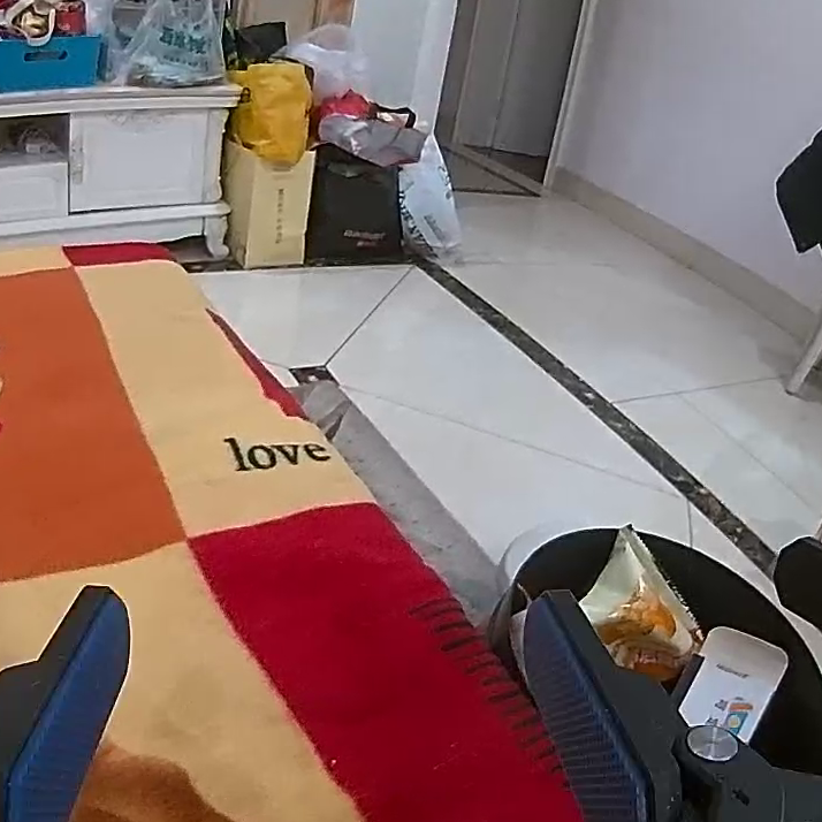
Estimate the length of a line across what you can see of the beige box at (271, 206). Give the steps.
Physical size ≈ 21.0 cm
Edges: (230, 204), (308, 209)
Size in the image = √((308 − 230)² + (209 − 204)²) = 78 px
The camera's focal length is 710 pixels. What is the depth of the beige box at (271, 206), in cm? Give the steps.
Distance from the camera = focal length × physical size ÷ size in the image = 710 × 21.0 ÷ 78 = 191.2 cm
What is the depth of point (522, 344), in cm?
172.9
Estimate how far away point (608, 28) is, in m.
2.75
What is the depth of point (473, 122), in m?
3.81
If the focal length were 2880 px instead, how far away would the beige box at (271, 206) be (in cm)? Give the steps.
Distance from the camera = focal length × physical size ÷ size in the image = 2880 × 21.0 ÷ 78 = 775.4 cm
